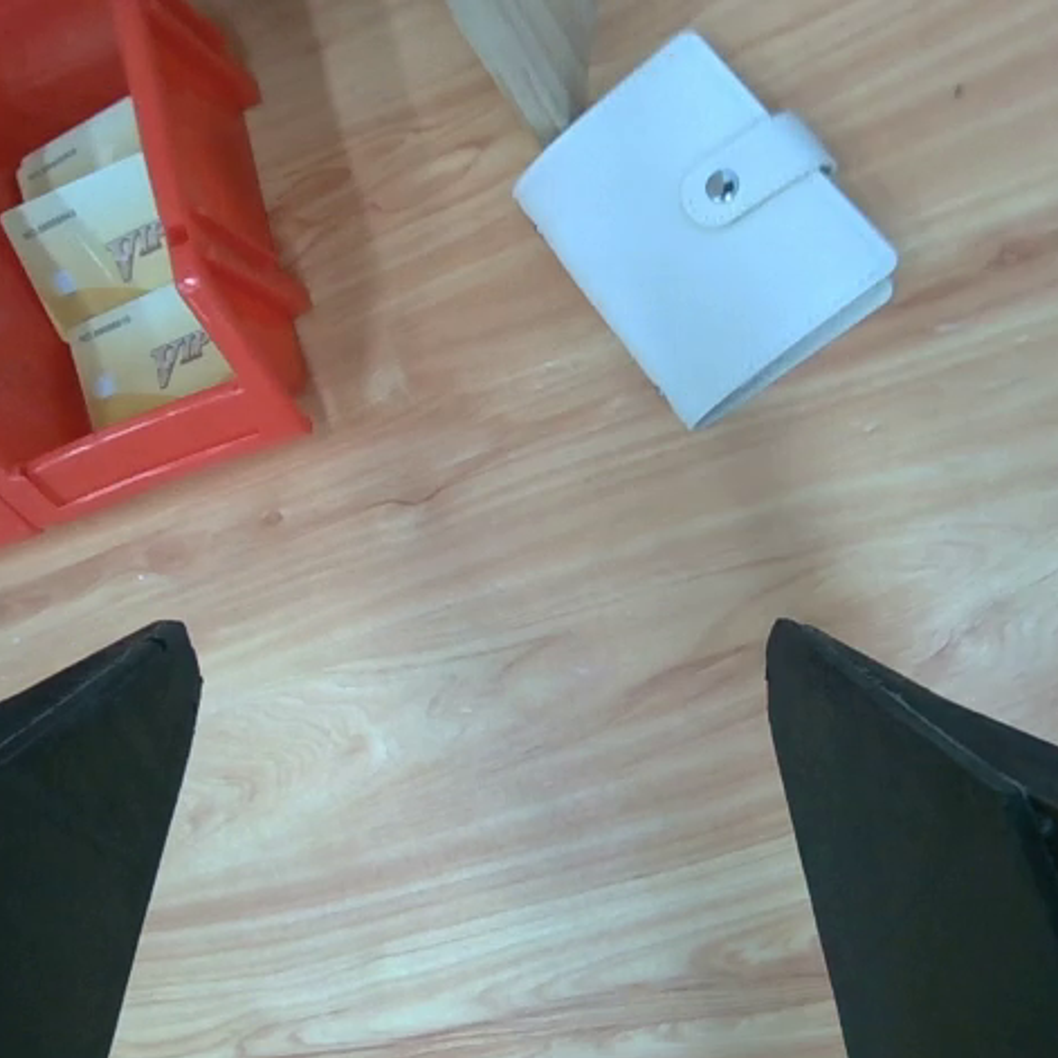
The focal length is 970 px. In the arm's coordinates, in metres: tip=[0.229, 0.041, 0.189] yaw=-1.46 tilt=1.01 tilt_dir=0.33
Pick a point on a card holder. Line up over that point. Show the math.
Card holder: at (724, 257)
Where the gripper would land: (644, 635)
Error right in the picture ≈ 0.031 m
Error up in the picture ≈ 0.115 m
Picture right, in the arm's axes = (cos(yaw), sin(yaw)) = (cos(-1.46), sin(-1.46)) = (0.111, -0.994)
Picture up, in the arm's axes = (-sin(yaw), cos(yaw)) = (0.994, 0.111)
Move = error right * picture right + error up * picture up = 0.031 * (0.111, -0.994) + 0.115 * (0.994, 0.111) = (0.118, -0.018) m
Target = tip + move = (0.229, 0.041) + (0.118, -0.018) = (0.347, 0.023) m
Length of the move = sqrt(0.118^2 + (-0.018)^2) = 0.119 m
Lined up to begin with (within 0.02 m)? 0.119 >= 0.02, so no
